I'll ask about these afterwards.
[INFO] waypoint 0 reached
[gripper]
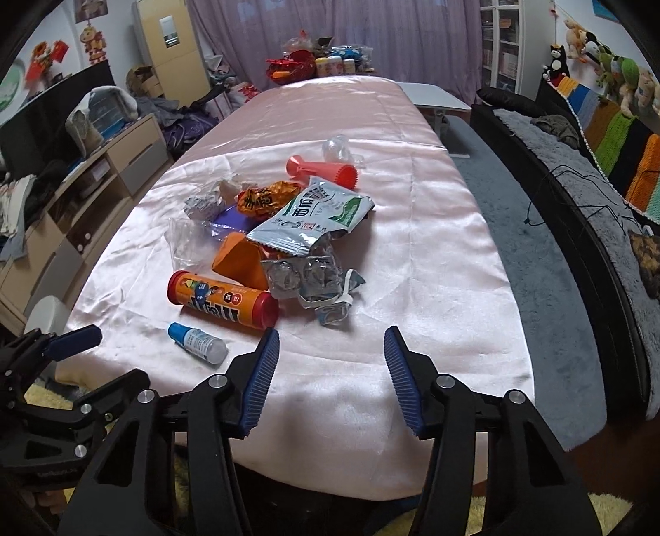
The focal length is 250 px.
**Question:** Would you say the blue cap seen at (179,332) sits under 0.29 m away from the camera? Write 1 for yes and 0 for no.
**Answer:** 1

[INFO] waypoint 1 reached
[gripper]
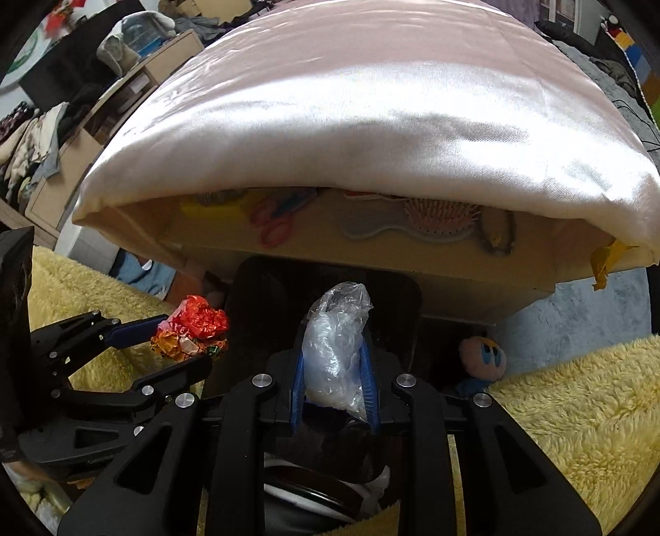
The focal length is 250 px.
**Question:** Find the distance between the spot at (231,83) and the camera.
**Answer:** 0.132 m

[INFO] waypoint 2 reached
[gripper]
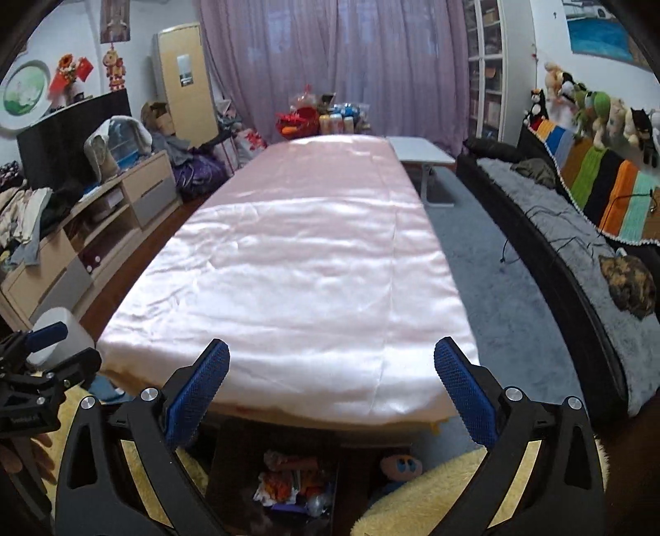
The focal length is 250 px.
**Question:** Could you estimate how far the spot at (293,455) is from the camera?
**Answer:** 0.428 m

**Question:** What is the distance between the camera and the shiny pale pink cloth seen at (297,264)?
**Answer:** 0.367 m

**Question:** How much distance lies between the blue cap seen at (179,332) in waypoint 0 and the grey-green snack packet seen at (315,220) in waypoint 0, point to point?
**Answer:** 0.136 m

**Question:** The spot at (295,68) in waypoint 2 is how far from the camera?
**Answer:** 1.794 m

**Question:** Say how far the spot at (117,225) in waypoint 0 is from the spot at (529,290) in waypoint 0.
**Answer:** 1.934 m

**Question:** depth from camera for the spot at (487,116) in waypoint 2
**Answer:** 1.507 m

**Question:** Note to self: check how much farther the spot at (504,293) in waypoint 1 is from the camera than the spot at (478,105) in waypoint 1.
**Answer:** 0.140 m

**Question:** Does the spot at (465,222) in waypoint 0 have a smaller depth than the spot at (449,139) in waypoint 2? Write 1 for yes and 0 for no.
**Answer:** 1

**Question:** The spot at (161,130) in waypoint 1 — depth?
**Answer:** 0.130 m

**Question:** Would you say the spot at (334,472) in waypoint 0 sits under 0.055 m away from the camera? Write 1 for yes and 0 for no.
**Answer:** 0

